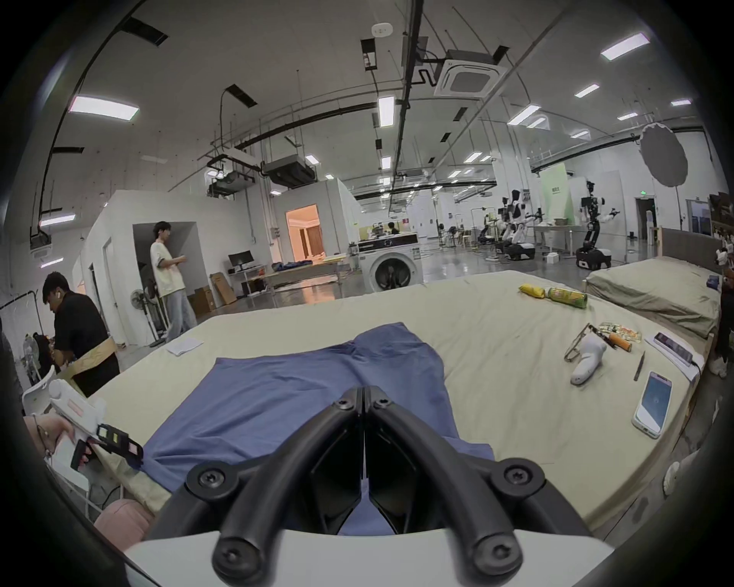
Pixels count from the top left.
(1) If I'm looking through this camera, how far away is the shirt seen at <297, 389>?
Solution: About 45.0cm.
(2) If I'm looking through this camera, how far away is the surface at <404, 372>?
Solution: About 43.4cm.
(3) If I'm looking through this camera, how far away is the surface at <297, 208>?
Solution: About 668.0cm.
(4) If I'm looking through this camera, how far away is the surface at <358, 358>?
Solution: About 52.2cm.
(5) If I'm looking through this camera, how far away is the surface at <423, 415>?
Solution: About 31.2cm.
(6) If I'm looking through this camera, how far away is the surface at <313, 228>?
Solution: About 721.9cm.
